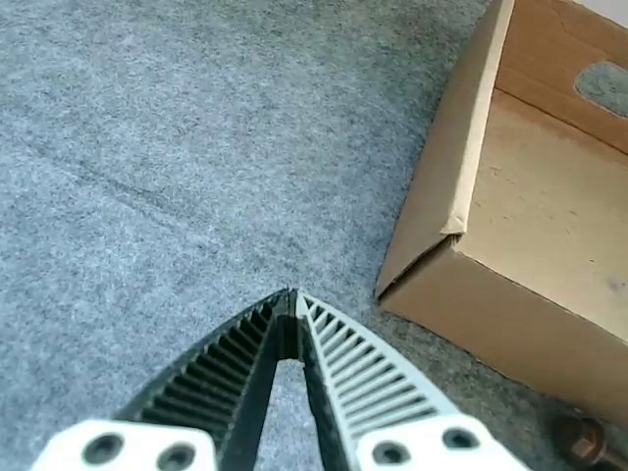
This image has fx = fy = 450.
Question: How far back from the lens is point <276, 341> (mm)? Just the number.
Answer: 116

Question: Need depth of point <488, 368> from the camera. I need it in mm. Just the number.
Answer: 210

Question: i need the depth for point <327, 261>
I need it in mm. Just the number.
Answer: 206

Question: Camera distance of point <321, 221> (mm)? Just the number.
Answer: 215

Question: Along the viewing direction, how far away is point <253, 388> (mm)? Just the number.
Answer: 98

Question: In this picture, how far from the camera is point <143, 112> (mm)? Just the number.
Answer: 213

